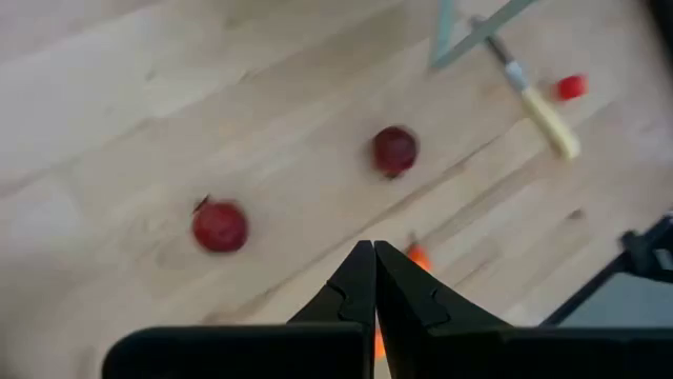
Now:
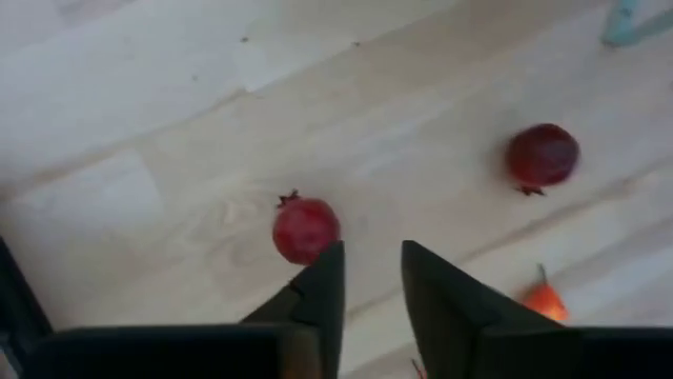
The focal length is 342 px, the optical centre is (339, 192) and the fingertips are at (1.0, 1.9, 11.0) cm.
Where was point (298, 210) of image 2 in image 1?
[214, 211]
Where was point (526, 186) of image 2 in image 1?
[389, 172]
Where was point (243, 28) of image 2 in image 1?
[148, 66]
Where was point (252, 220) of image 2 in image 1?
[174, 226]
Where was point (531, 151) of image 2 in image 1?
[386, 146]
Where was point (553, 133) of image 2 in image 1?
[395, 134]
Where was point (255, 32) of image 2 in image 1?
[160, 68]
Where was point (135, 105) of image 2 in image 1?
[47, 138]
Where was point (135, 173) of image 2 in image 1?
[54, 197]
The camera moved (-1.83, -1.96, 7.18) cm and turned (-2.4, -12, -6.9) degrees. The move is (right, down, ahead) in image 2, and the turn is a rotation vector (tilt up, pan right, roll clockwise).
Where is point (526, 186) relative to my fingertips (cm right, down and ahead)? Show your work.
In image 1: (389, 172)
Lens distortion: small
Corrected for the turn = (389, 172) rotated by (2.4, 12, 6.9) degrees = (469, 167)
Shift in x = 469 − 526 = -57 px
Pixels from centre = 469 − 339 = 130 px
Depth = (focal length × move right − pixels from centre × move ahead) / shift = (342 × (-1.83) − 130 × 7.18) / (-57) = (-625.86 − 933.4) / (-57) = -1559.26 / (-57) = 27.4 cm
Right of the camera = (x − centre x) × depth / focal length = (526 − 339) × 27.4 / 342 = 15.0 cm
Down from the camera = (y − centre y) × depth / focal length = (186 − 192) × 27.4 / 342 = -0.5 cm
From the fingertips = (right, down, depth) − fingertips = (15.0, -0.5, 27.4) − (1.0, 1.9, 11.0) = (14.0, -2.4, 16.4) cm
Would the fingertips close on that exact spot? no
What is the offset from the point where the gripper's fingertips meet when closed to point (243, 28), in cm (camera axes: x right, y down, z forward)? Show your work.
In image 1: (148, 66)
Lens distortion: small
Corrected for the turn = (148, 66) rotated by (2.4, 12, 6.9) degrees = (246, 44)
Shift in y = 44 − 28 = 16 px
Pixels from centre = 44 − 192 = -148 px
Depth = (focal length × move down − pixels from centre × move ahead) / shift = (342 × (-1.96) − (-148) × 7.18) / 16 = (-670.32 − (-1062.64)) / 16 = 392.32 / 16 = 24.5 cm
Right of the camera = (x − centre x) × depth / focal length = (243 − 339) × 24.5 / 342 = -6.9 cm
Down from the camera = (y − centre y) × depth / focal length = (28 − 192) × 24.5 / 342 = -11.7 cm
From the fingertips = (right, down, depth) − fingertips = (-6.9, -11.7, 24.5) − (1.0, 1.9, 11.0) = (-7.9, -13.6, 13.5) cm
Would the fingertips close on that exact spot? no
